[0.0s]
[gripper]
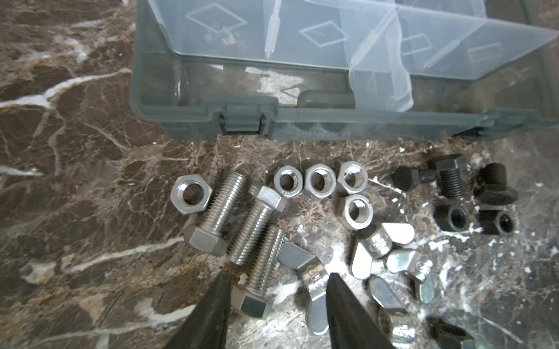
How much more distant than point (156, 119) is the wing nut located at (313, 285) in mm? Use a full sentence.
Seen from the camera, the wing nut located at (313, 285) lies further off than point (156, 119) by about 30 millimeters.

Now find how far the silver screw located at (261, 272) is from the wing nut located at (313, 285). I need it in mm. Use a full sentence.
The 3D distance between the wing nut located at (313, 285) and the silver screw located at (261, 272) comes to 35 millimeters.

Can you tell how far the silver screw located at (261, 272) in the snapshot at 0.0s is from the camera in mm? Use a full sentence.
The silver screw located at (261, 272) in the snapshot at 0.0s appears at a camera distance of 125 millimeters.

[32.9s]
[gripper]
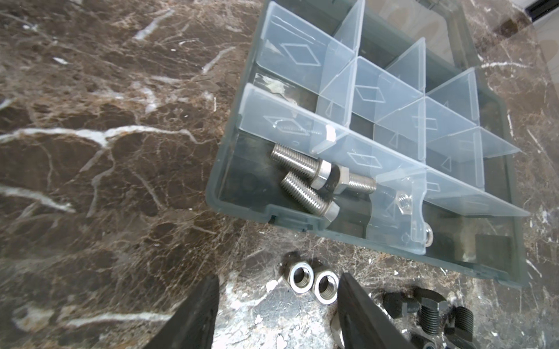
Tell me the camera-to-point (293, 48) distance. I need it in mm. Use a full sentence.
Point (293, 48) sits 159 millimeters from the camera.

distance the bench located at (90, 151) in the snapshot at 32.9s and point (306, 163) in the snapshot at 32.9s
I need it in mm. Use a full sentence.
distance from the bench located at (90, 151) in the snapshot at 32.9s to point (306, 163) in the snapshot at 32.9s is roughly 152 millimeters

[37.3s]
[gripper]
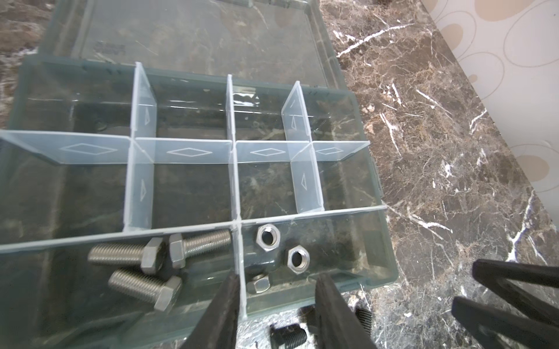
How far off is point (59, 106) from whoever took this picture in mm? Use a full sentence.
Point (59, 106) has a depth from the camera of 168 millimeters.

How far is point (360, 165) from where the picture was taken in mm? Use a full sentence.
In camera coordinates, point (360, 165) has a depth of 227 millimeters.

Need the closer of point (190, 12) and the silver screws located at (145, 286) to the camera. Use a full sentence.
In the comparison between point (190, 12) and the silver screws located at (145, 286), the closer to the camera is the silver screws located at (145, 286).

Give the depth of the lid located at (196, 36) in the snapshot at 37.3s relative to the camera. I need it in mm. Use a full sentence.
The z-distance from the camera to the lid located at (196, 36) in the snapshot at 37.3s is 250 millimeters.

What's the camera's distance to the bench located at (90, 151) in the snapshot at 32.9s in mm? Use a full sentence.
Looking through the camera, the bench located at (90, 151) in the snapshot at 32.9s is about 132 millimeters away.

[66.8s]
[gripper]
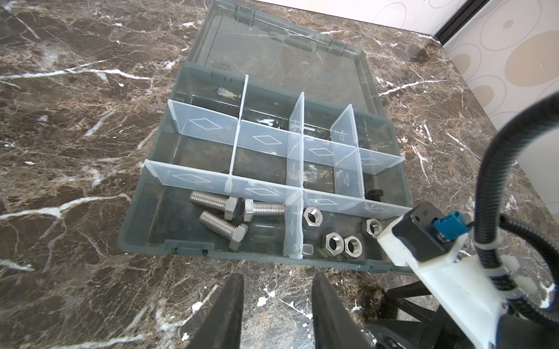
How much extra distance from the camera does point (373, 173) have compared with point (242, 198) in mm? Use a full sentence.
Relative to point (242, 198), point (373, 173) is further back by 77 millimeters.

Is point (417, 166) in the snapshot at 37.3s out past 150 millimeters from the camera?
yes

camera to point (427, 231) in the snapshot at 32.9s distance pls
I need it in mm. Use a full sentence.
The estimated depth of point (427, 231) in the snapshot at 32.9s from the camera is 203 millimeters.

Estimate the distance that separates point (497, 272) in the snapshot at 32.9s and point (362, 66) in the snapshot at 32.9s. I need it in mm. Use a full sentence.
The 3D distance between point (497, 272) in the snapshot at 32.9s and point (362, 66) in the snapshot at 32.9s comes to 205 millimeters.

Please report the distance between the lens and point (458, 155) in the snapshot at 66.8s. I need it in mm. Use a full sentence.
Relative to the camera, point (458, 155) in the snapshot at 66.8s sits at a depth of 386 millimeters.

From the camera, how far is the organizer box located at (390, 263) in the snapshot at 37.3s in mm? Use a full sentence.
In camera coordinates, the organizer box located at (390, 263) in the snapshot at 37.3s has a depth of 192 millimeters.

